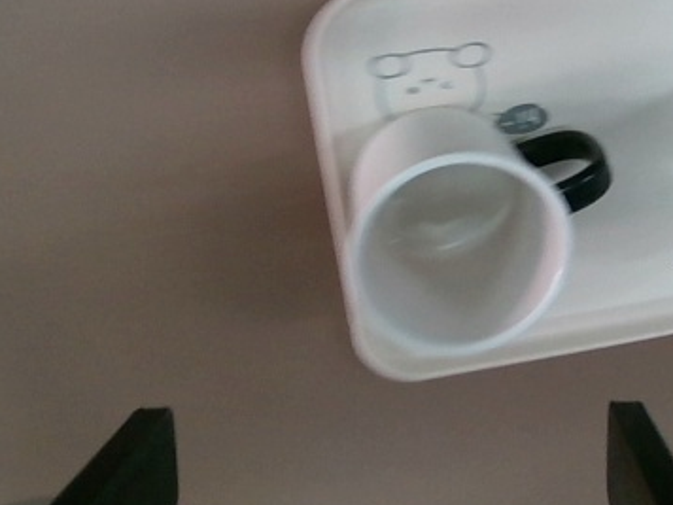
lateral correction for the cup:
right
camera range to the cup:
401 mm
